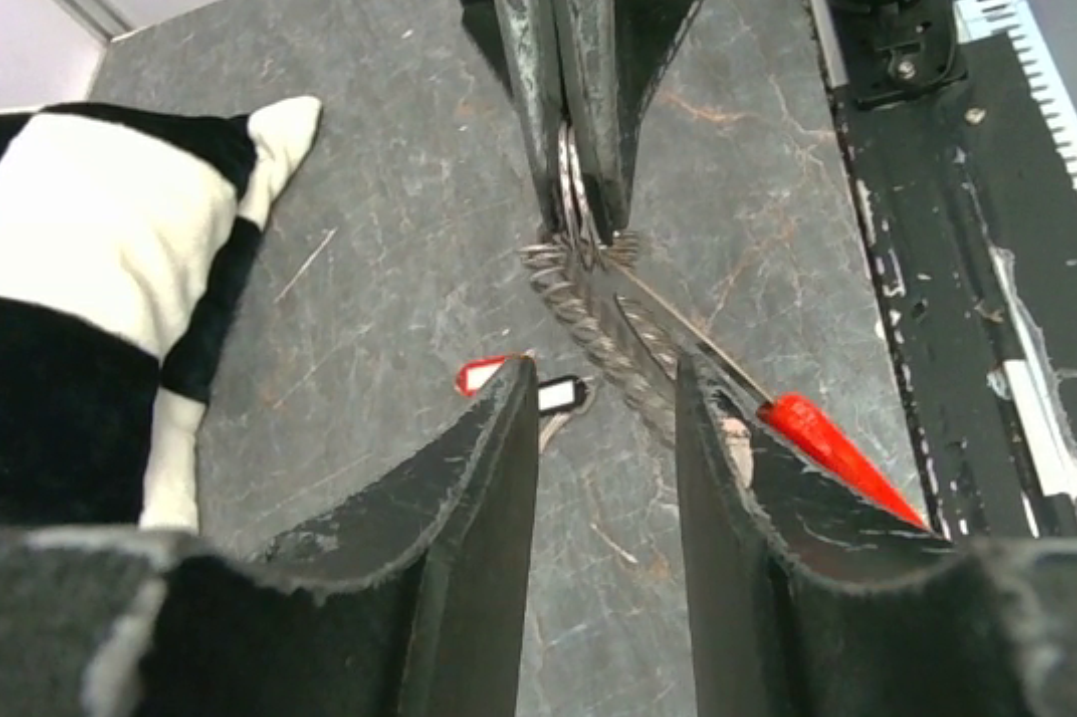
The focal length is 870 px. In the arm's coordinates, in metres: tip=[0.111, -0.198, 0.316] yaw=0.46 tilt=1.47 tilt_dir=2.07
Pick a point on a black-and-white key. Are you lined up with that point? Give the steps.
Black-and-white key: at (559, 388)
Where the gripper would land if it went straight down: (843, 652)
Gap right in the picture: about -0.141 m
Gap up in the picture: about 0.153 m
Picture right, in the arm's axes = (cos(yaw), sin(yaw)) = (cos(0.46), sin(0.46)) = (0.896, 0.444)
Picture up, in the arm's axes = (-sin(yaw), cos(yaw)) = (-0.444, 0.896)
Move = gap right * picture right + gap up * picture up = -0.141 * (0.896, 0.444) + 0.153 * (-0.444, 0.896) = (-0.194, 0.074) m
Target = tip + move = (0.111, -0.198) + (-0.194, 0.074) = (-0.083, -0.124) m
Distance to move = sqrt((-0.194)^2 + 0.074^2) = 0.208 m
Lined up (within 0.02 m)? 0.208 >= 0.02, so no
